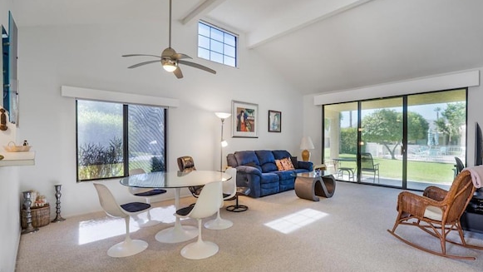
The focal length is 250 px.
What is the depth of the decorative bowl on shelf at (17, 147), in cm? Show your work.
Edges: (4, 148), (30, 146)
True size ≈ 18.0 cm
Size in the image = √((30 − 4)² + (148 − 146)²) = 26 px
Depth = focal length × true size ÷ size in the image = 250 × 18.0 ÷ 26 = 173.1 cm
